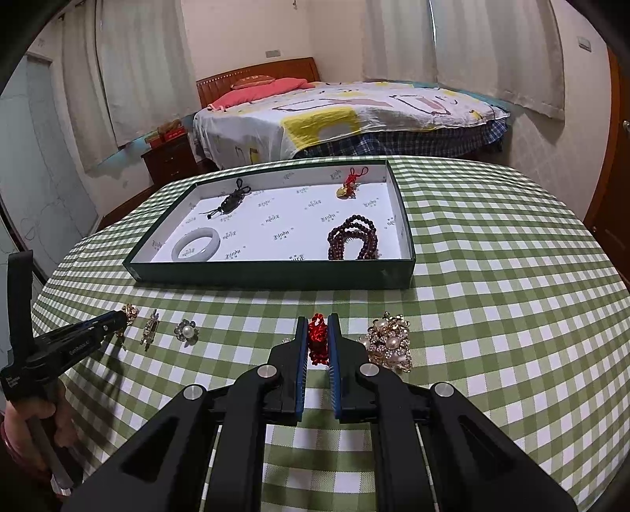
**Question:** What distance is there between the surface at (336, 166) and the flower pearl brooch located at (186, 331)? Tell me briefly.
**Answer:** Around 29.1 centimetres, point to point.

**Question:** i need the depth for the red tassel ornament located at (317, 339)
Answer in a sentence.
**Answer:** I'd say 11.7 centimetres.

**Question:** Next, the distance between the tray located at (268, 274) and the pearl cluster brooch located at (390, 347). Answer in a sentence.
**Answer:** That's roughly 11.5 centimetres.

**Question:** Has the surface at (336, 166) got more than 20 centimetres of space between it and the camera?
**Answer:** Yes

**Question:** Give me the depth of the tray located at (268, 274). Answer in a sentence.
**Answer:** It's about 20.3 centimetres away.

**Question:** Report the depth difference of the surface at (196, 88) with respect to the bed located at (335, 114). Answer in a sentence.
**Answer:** The surface at (196, 88) sits 109.8 centimetres further back.

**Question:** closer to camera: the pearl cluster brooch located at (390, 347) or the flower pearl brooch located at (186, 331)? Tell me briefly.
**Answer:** The pearl cluster brooch, I think.

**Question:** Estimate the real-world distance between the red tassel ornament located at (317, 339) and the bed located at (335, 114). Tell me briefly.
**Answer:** Approximately 60.0 centimetres.

